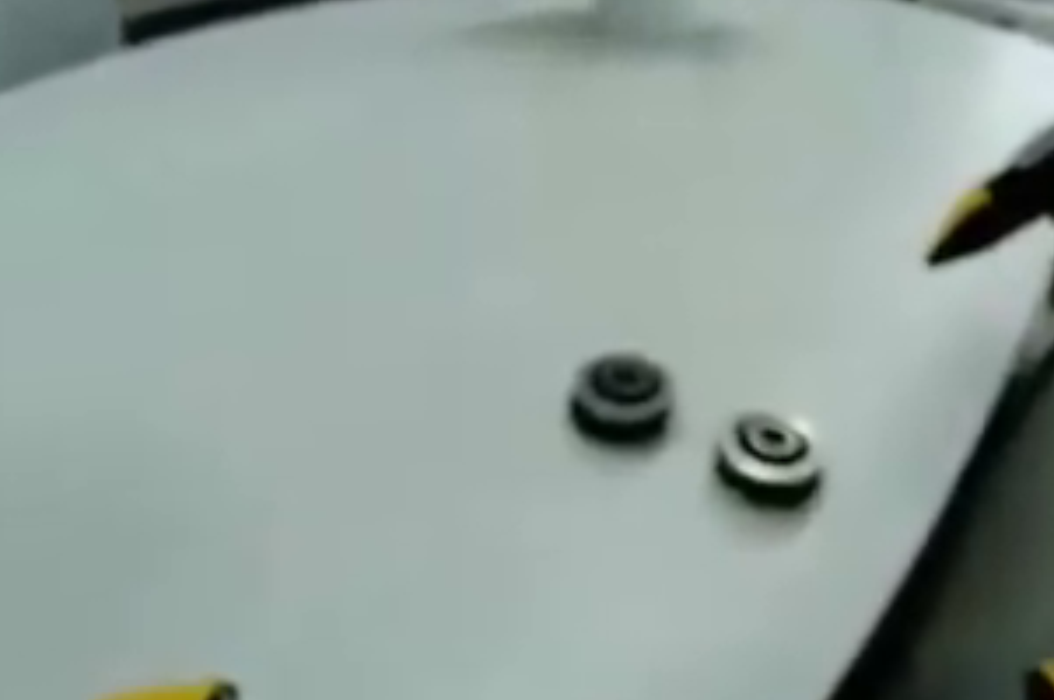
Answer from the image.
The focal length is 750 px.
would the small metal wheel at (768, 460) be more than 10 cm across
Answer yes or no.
No

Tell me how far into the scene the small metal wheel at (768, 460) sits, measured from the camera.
Maybe 27.5 cm.

